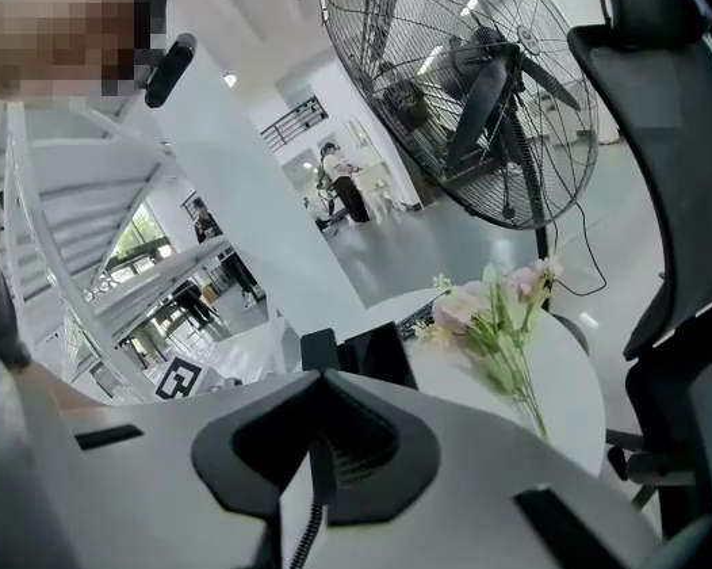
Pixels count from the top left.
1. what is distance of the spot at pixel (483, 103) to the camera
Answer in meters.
0.262 m
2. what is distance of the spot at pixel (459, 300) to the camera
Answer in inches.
10.2 in
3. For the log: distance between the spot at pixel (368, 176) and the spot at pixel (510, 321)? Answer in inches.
113.3 in
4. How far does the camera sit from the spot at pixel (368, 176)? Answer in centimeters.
264.8 cm
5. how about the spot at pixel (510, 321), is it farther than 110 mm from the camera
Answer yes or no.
yes
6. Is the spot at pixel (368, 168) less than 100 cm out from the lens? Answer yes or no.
no
